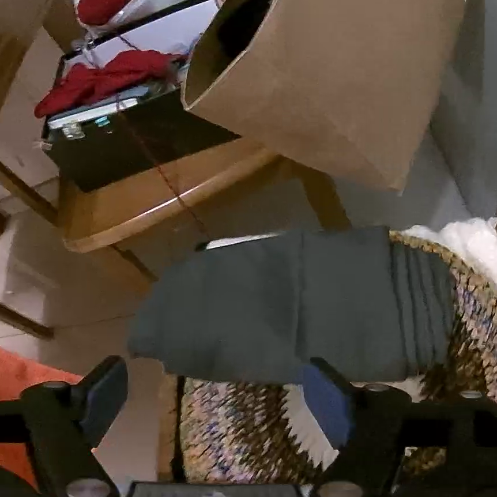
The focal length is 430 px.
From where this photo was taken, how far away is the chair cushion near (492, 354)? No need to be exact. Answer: about 333 mm
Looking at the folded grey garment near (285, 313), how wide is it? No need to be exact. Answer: about 147 mm
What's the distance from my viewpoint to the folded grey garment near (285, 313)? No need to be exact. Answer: about 378 mm
